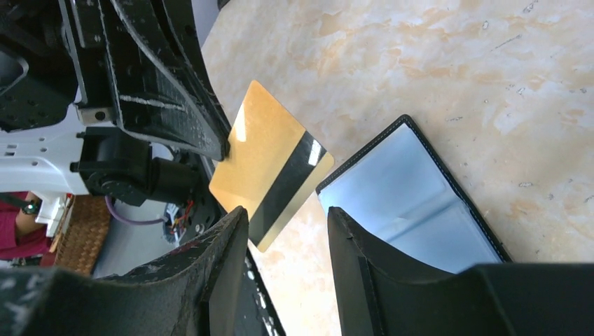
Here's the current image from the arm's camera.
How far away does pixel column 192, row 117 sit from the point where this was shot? 16.7 centimetres
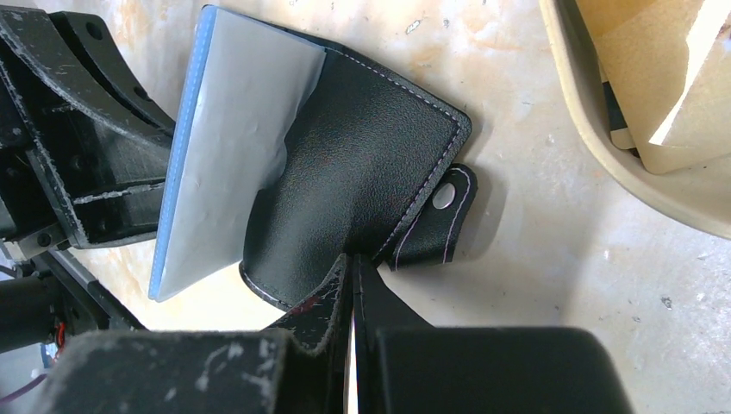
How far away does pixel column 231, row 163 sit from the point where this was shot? 13.4 centimetres
